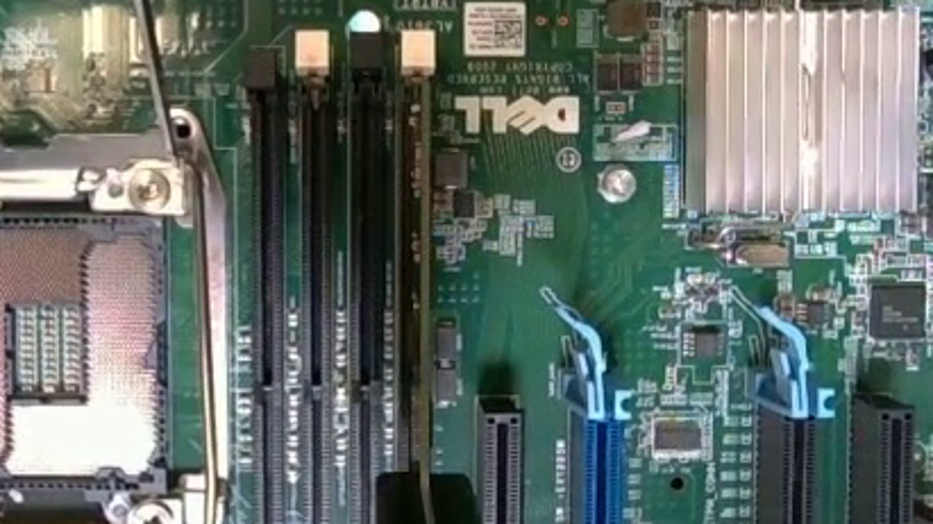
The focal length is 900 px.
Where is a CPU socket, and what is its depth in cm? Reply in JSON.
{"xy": [51, 348], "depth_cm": 19.1}
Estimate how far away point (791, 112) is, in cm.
18.2
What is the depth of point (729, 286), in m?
0.19
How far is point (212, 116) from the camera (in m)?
0.19
